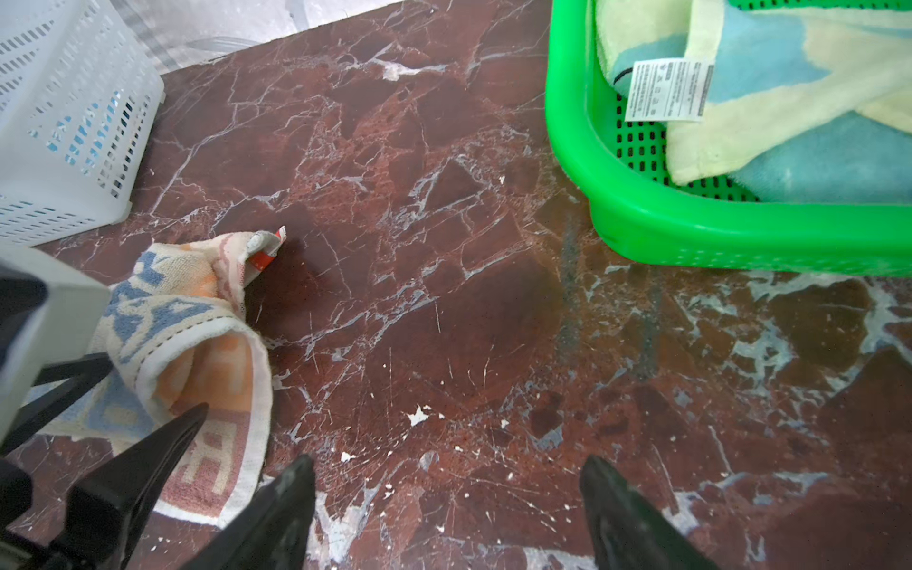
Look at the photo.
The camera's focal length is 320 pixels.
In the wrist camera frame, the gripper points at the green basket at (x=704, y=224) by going up.
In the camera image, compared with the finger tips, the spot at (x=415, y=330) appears higher.
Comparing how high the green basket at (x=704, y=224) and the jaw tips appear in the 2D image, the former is higher.
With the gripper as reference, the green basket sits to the right.
